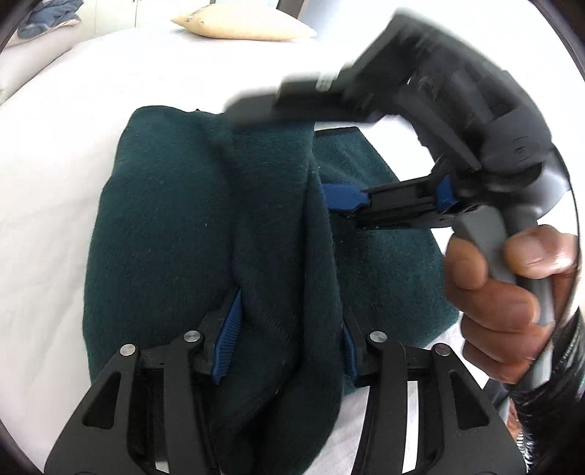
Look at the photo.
Ranking point column 112, row 189 and point column 291, row 48 by distance from the camera, which comes out farther?
Answer: point column 291, row 48
For point column 164, row 282 and point column 388, row 339, which is farther from the camera?
Answer: point column 164, row 282
closest to cam between point column 219, row 106 and point column 185, row 299?
Answer: point column 185, row 299
What distance is point column 151, row 280 from the camera at? Answer in centimetres.
Answer: approximately 10.1 cm
